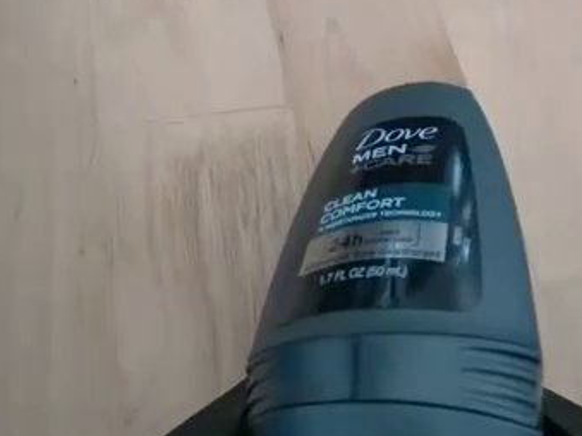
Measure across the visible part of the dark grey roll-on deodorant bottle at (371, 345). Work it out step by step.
Real size ≈ 4.3 cm
Opposite edges: (254, 345), (538, 345)
Apparent size = 538 - 254 = 284 px
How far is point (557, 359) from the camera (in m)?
0.120
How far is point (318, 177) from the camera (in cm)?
10.8
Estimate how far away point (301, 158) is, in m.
0.134
